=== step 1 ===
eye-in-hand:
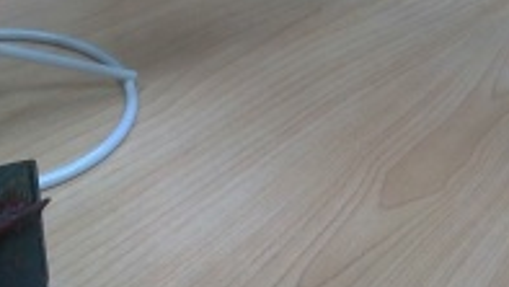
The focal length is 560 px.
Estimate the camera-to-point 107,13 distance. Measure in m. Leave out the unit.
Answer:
0.34
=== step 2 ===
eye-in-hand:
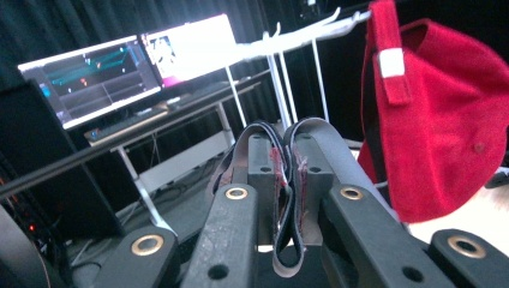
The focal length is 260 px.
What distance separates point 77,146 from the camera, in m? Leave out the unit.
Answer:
1.42
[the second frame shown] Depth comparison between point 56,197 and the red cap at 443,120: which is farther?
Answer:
point 56,197
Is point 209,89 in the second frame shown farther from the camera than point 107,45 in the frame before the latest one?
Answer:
yes
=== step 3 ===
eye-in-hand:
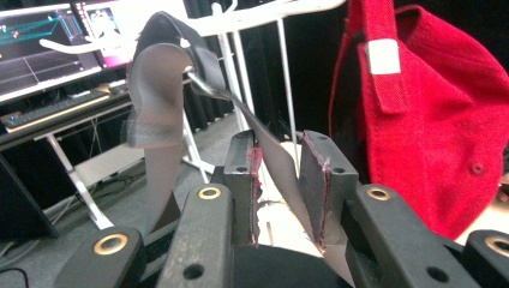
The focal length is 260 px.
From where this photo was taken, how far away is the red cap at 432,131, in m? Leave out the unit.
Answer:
0.20
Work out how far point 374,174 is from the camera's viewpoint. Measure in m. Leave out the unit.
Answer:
0.17
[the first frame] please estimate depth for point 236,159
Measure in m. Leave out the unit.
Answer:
0.24
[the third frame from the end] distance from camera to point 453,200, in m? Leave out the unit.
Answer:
0.24
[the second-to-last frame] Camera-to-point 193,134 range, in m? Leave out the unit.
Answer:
2.16
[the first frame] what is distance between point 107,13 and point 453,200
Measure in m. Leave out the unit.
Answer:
0.23
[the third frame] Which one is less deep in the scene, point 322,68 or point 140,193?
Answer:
point 322,68
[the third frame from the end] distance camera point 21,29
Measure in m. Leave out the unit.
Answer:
0.31
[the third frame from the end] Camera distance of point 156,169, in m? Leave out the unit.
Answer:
0.23
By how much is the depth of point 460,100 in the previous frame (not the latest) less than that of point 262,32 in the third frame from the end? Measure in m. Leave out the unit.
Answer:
0.11
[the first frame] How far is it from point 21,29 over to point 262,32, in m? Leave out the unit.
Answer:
0.14
